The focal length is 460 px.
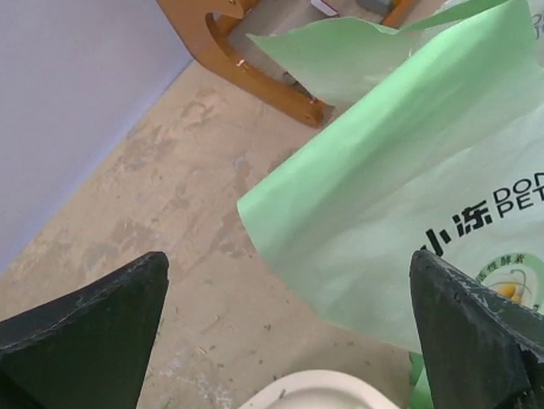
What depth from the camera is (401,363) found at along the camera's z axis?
37.6 cm

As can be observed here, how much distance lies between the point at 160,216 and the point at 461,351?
424 mm

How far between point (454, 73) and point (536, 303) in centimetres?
13.4

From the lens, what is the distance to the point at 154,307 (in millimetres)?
140

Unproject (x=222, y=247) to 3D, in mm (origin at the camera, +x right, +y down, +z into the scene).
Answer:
(-48, 41, 460)

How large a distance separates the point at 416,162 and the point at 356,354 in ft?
0.927

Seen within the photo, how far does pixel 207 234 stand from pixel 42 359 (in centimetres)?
38.7

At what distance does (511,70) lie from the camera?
131 millimetres

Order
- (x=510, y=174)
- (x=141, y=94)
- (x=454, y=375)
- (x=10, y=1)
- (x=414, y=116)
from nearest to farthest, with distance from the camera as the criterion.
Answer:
(x=454, y=375), (x=414, y=116), (x=510, y=174), (x=10, y=1), (x=141, y=94)

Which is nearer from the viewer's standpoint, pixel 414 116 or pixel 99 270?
pixel 414 116

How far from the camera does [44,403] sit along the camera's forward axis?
0.084 meters

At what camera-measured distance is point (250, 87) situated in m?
0.498

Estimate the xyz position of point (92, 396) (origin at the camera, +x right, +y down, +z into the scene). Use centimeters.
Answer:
(-3.8, 4.0, 10.2)

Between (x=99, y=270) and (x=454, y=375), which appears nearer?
(x=454, y=375)

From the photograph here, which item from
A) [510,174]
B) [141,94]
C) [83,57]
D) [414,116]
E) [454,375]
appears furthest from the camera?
[141,94]

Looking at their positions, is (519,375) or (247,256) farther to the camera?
(247,256)

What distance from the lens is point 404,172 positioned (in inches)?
5.70

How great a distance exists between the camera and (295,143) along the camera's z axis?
0.476 meters

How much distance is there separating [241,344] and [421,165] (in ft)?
1.037

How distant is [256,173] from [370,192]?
0.337 meters

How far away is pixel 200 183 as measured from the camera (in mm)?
493

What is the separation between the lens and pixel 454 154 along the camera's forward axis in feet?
0.488

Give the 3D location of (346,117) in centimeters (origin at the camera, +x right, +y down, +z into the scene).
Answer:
(2.1, -2.5, 12.9)
